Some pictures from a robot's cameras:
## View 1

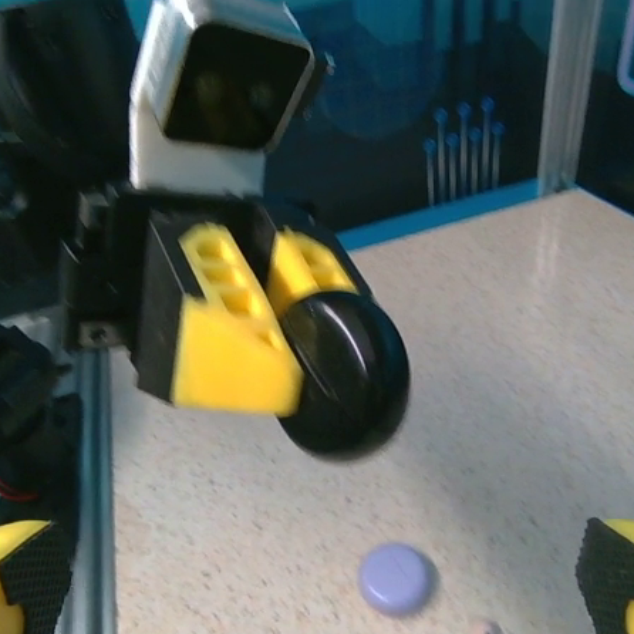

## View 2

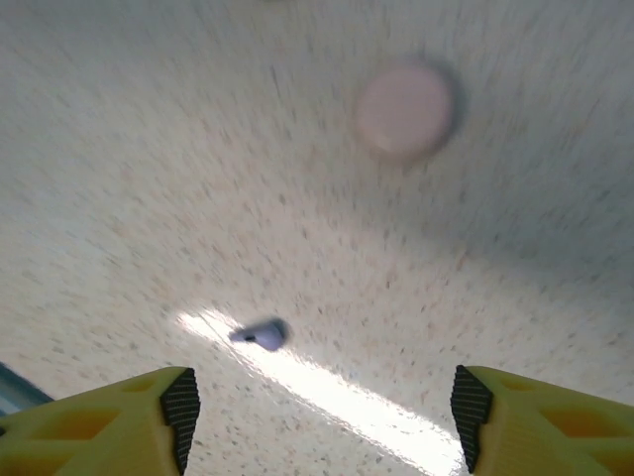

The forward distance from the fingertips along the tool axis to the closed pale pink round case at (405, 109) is 13 cm.
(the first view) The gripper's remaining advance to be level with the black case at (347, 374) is 6 cm.
